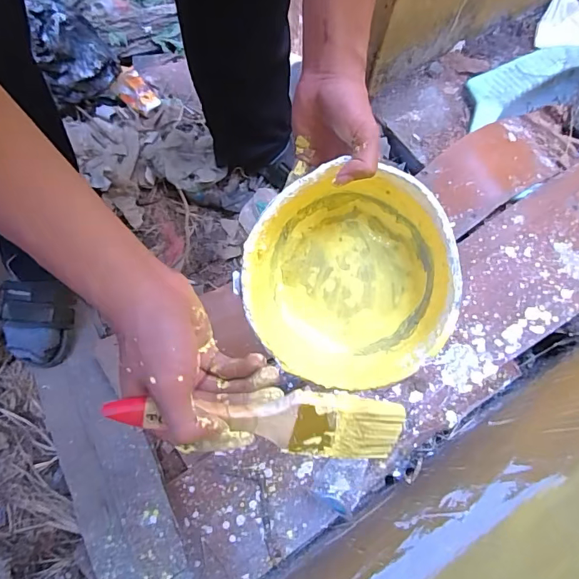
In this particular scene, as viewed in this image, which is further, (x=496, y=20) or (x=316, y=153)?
(x=496, y=20)

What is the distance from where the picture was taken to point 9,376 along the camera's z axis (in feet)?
2.27

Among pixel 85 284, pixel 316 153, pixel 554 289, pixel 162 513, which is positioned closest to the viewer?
pixel 85 284

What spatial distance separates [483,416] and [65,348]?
2.264 feet

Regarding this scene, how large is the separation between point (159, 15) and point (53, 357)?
0.81 meters

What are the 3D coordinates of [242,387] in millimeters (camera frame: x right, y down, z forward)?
(-31, 65, 289)

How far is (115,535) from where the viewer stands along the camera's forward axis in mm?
598

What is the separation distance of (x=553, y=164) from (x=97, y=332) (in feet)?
2.93

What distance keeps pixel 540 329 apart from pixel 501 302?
74 millimetres

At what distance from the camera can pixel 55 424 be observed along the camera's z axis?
66.6 centimetres

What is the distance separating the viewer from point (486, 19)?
93.2cm

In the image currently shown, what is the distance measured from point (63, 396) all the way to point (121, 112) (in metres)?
0.58

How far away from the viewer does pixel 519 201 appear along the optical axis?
79.6cm

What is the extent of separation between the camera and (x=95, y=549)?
593mm

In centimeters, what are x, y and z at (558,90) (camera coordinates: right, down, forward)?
(58.9, -43.6, 96.1)

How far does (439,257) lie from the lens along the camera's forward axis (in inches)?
16.13

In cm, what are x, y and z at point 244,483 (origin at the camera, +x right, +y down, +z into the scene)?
(-6.8, 29.4, 66.6)

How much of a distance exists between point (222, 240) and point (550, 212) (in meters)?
0.59

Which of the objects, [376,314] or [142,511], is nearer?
[376,314]

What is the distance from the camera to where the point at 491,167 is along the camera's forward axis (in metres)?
0.81

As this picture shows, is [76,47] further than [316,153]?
Yes

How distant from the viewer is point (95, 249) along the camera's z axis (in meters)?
0.26

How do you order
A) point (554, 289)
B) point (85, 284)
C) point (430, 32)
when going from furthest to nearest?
point (430, 32) → point (554, 289) → point (85, 284)
